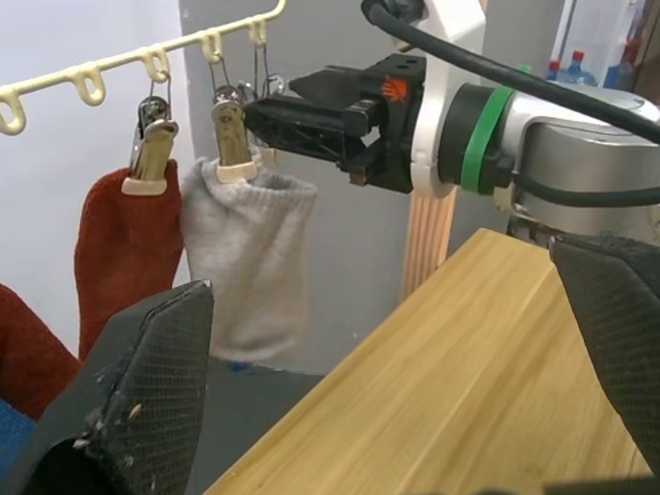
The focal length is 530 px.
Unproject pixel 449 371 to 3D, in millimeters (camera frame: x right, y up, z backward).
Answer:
(101, -106, -446)

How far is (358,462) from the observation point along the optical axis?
1.194ft

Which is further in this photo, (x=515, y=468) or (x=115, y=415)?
(x=515, y=468)

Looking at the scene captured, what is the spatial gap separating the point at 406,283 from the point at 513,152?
1.185 ft

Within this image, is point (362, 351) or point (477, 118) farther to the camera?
point (362, 351)

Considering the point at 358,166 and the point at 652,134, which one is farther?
the point at 358,166

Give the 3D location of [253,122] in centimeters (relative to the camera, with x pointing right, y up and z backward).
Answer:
(-3.6, 5.8, -24.6)

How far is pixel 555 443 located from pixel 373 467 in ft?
0.449

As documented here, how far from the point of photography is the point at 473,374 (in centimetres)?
44.3

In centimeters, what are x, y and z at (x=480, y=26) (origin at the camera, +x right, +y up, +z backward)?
(6.3, 9.3, -21.9)

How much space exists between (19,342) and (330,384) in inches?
9.84

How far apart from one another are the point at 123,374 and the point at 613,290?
7.4 centimetres

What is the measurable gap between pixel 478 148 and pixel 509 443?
255 mm

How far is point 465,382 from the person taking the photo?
0.435 metres

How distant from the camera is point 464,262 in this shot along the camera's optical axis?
0.584 m

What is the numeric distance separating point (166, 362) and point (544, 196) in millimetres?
176

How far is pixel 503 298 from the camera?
0.533 m

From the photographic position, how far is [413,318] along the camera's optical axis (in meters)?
0.503

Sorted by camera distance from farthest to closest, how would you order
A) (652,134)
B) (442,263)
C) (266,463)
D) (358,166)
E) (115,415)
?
1. (442,263)
2. (266,463)
3. (358,166)
4. (652,134)
5. (115,415)

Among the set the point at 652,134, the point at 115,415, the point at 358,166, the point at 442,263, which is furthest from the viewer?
the point at 442,263

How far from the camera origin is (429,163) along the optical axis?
22.3 cm

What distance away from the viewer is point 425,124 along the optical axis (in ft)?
0.717

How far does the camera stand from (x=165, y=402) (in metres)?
0.078
